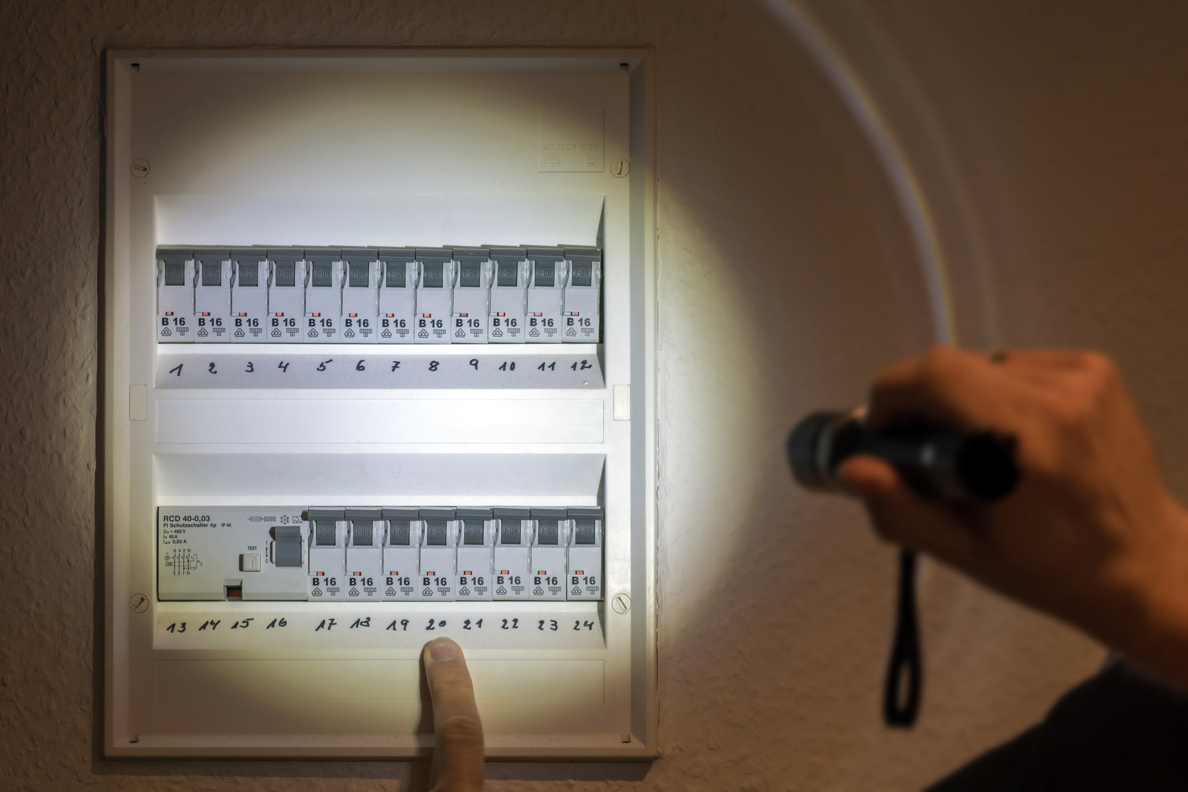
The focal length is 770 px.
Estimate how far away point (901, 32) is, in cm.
36.7
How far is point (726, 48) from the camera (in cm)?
36.8
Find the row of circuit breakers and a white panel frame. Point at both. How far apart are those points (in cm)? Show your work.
Row of circuit breakers: at (378, 293), depth: about 37.4 cm
White panel frame: at (141, 447), depth: about 37.1 cm
Gap in the image plane: about 13.5 cm
Depth gap = 37.4 - 37.1 = 0.3 cm
Total distance = sqrt(gap in the image plane^2 + depth gap^2) = sqrt(13.5^2 + 0.3^2) = 13.5 cm
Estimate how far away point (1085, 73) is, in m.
0.37
